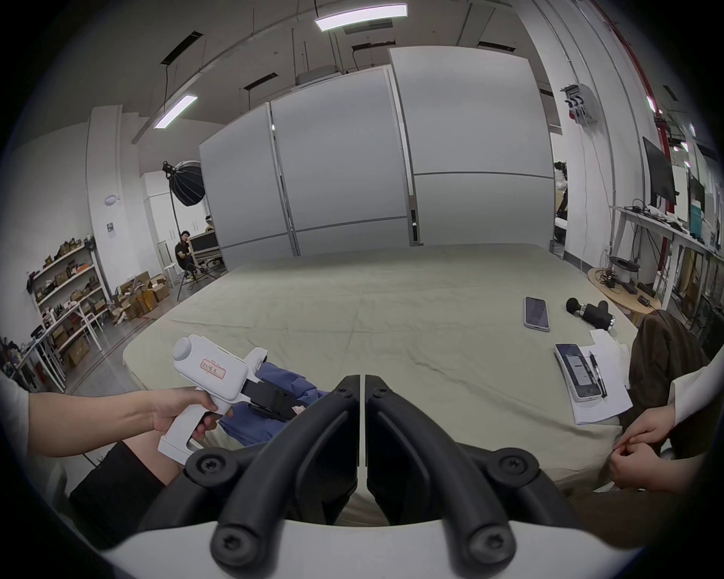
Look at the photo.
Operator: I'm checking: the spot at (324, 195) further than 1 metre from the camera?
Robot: Yes.
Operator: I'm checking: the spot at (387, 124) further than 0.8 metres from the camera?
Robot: Yes.
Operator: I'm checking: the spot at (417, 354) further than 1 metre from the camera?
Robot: No.
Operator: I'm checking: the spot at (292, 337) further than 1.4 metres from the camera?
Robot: No.
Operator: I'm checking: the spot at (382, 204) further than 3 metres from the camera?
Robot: No.
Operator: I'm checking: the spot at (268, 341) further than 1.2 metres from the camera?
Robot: No.
